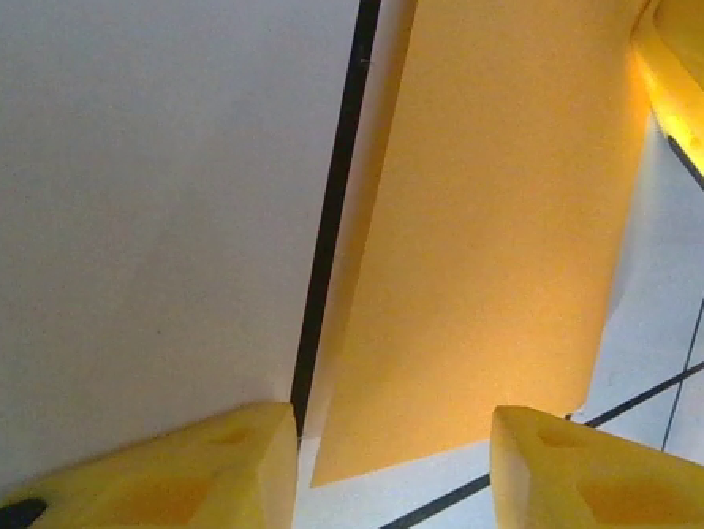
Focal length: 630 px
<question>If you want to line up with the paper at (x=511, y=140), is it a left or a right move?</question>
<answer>right</answer>
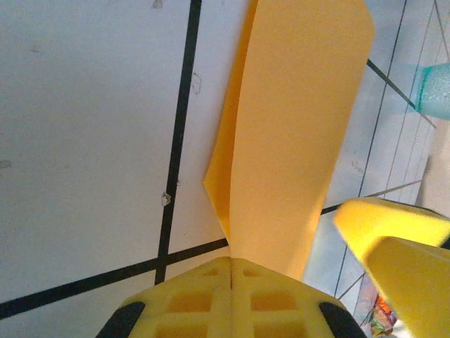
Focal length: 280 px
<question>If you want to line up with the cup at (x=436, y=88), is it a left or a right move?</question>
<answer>right</answer>
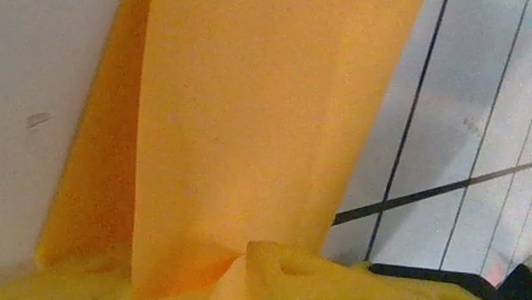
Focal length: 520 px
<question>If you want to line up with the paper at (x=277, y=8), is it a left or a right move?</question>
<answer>right</answer>
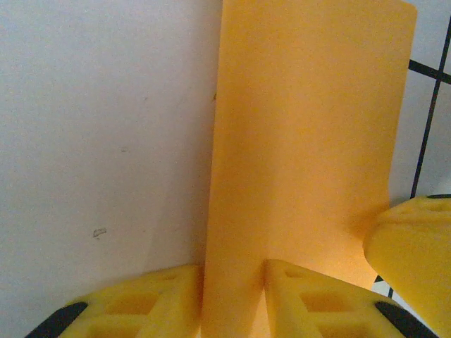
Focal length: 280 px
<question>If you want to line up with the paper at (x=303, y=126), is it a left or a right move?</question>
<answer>right</answer>
